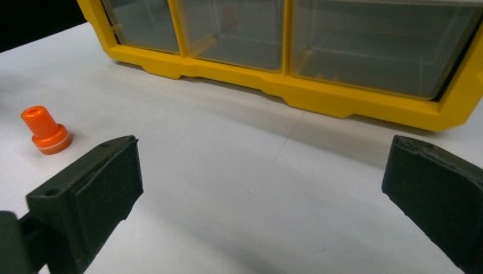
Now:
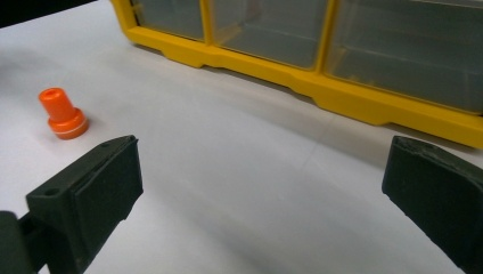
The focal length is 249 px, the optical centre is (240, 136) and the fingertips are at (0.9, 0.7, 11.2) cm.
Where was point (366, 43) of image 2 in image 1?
[330, 44]
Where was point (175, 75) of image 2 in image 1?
[155, 88]
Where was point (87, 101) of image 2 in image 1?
[69, 117]
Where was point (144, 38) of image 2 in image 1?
[124, 55]
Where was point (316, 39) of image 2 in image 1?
[279, 42]
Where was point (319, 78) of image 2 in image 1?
[286, 78]
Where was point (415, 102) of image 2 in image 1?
[375, 93]
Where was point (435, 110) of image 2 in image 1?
[393, 99]
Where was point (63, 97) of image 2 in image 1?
[45, 114]
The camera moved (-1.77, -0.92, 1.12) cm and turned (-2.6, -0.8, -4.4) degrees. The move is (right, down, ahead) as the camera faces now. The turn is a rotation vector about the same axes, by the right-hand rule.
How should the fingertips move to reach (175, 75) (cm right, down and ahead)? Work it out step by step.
Same point in image 1: (155, 88)
Lens distortion: small
With the camera's turn undone = (155, 88) rotated by (2.6, 0.8, 4.4) degrees = (162, 70)
Parallax in x = 162 − 175 = -13 px
Pixels from centre = 162 − 240 = -78 px
Depth = (focal length × move right − pixels from centre × move ahead) / parallax = (249 × (-1.77) − (-78) × 1.12) / (-13) = (-440.73 − (-87.36)) / (-13) = -353.37 / (-13) = 27.2 cm
Right of the camera = (x − centre x) × depth / focal length = (175 − 240) × 27.2 / 249 = -7.1 cm
Down from the camera = (y − centre y) × depth / focal length = (75 − 136) × 27.2 / 249 = -6.7 cm
Offset = (right, down, depth) − fingertips = (-7.1, -6.7, 27.2) − (0.9, 0.7, 11.2) = (-8.0, -7.4, 16.0) cm
Would closing now pinch that exact spot? no
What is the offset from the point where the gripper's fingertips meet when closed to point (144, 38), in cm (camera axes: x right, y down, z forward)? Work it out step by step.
Same point in image 1: (124, 55)
Lens distortion: small
With the camera's turn undone = (124, 55) rotated by (2.6, 0.8, 4.4) degrees = (133, 34)
Parallax in x = 133 − 144 = -11 px
Pixels from centre = 133 − 240 = -107 px
Depth = (focal length × move right − pixels from centre × move ahead) / parallax = (249 × (-1.77) − (-107) × 1.12) / (-11) = (-440.73 − (-119.84)) / (-11) = -320.89 / (-11) = 29.2 cm
Right of the camera ≈ -11.5 cm
Down from the camera ≈ -11.6 cm
Offset = (right, down, depth) − fingertips = (-11.5, -11.6, 29.2) − (0.9, 0.7, 11.2) = (-12.4, -12.3, 18.0) cm
Would closing now pinch that exact spot? no
